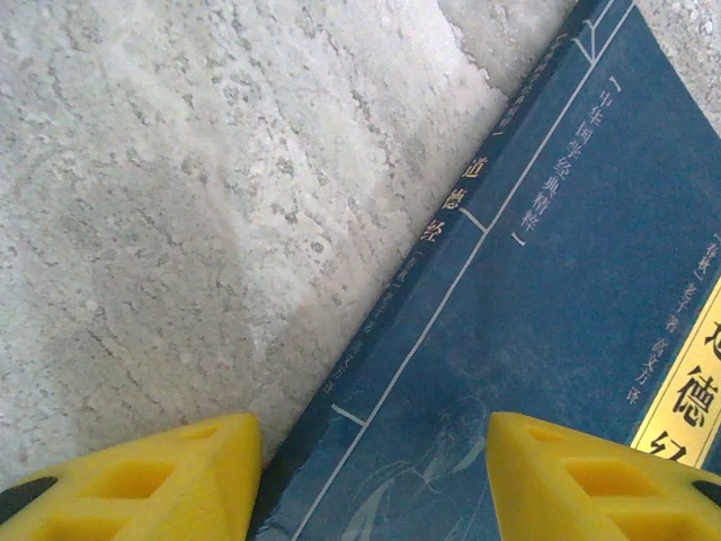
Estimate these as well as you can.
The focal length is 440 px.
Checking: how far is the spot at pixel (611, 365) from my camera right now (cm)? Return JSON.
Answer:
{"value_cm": 11.8}
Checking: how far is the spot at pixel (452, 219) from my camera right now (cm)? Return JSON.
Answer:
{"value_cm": 9.6}
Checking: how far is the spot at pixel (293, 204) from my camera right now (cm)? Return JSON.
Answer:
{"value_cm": 9.1}
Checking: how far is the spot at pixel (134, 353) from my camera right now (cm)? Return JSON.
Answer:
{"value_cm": 8.2}
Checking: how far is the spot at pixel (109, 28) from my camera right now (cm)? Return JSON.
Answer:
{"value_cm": 7.5}
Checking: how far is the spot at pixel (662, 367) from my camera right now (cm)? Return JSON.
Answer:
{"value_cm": 12.6}
